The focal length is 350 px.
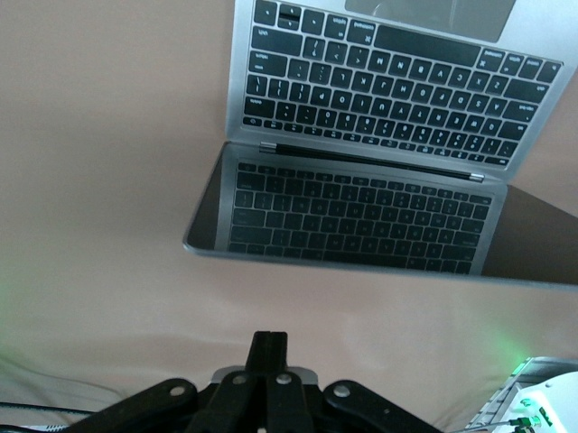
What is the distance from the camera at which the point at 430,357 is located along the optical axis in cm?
53.7

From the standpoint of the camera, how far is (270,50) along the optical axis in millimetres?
288

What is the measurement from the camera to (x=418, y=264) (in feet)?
0.644

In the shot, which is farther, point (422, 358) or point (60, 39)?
point (422, 358)

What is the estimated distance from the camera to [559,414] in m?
0.563

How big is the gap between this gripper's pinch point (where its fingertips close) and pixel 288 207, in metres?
0.099

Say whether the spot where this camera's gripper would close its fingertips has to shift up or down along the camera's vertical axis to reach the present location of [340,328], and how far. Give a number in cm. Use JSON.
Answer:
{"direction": "down", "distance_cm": 8.8}

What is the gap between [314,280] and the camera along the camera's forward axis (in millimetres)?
434

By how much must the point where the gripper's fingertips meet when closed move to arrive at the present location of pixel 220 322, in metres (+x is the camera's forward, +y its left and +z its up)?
(0.299, 0.084, -0.073)

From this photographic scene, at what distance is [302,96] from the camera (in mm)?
310

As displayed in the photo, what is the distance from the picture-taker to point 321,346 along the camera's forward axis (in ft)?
1.649

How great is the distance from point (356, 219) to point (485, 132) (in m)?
0.198

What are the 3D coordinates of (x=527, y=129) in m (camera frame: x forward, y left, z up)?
(0.341, -0.232, 0.090)

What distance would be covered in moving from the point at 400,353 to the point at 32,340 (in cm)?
51.4

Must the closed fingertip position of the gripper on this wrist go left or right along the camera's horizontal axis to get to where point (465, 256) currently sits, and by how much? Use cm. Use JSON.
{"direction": "right", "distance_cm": 11.6}

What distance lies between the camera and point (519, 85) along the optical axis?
1.039 feet

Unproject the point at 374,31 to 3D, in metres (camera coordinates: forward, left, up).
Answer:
(0.284, -0.068, 0.155)

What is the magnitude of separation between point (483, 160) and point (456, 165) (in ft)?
0.092

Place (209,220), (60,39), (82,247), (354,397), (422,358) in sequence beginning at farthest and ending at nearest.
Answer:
1. (422,358)
2. (82,247)
3. (60,39)
4. (209,220)
5. (354,397)

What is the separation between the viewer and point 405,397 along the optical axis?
594 millimetres

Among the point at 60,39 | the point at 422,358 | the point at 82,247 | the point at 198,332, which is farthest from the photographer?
the point at 422,358

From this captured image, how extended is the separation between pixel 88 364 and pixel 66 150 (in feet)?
1.079

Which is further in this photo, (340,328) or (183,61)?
(340,328)

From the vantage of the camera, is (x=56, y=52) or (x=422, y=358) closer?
(x=56, y=52)

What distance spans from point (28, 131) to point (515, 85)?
17.53 inches

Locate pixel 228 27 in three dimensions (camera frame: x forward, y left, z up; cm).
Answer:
(28.1, 5.1, 15.6)

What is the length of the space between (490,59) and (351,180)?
0.529 ft
